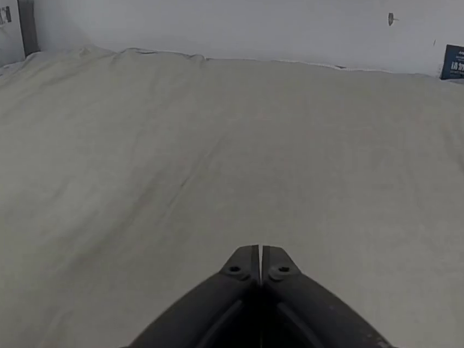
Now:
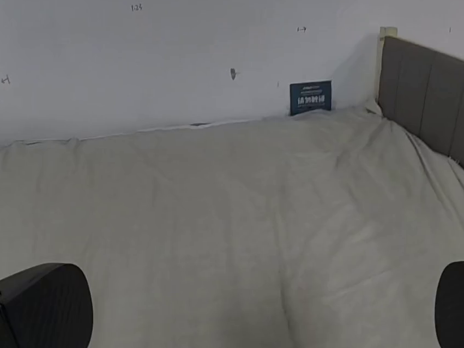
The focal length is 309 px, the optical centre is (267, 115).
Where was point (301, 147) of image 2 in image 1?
out of view
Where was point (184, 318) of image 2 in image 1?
[363, 263]
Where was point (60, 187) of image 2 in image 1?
[181, 91]
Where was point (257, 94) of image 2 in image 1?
[409, 48]
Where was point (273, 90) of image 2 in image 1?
[427, 48]
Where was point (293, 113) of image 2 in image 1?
[444, 77]
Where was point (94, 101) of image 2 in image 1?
[229, 21]
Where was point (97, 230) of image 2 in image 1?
[230, 136]
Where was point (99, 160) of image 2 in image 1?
[231, 75]
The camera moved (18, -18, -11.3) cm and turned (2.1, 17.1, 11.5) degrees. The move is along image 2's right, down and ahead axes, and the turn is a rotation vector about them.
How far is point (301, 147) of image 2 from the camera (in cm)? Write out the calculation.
Match in image 1: out of view, so can't triangulate
Estimated depth ≈ 95.5 cm
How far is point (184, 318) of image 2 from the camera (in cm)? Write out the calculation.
Match in image 1: (363, 263)
Lens distortion: too large to triangulate
Estimated depth ≈ 42.8 cm
